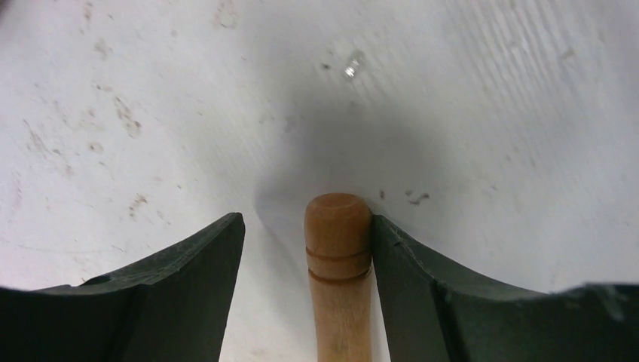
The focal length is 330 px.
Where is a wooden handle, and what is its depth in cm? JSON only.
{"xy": [338, 213], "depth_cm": 13.3}
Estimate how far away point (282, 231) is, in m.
0.17
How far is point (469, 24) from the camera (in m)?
0.11
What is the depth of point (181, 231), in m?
0.19
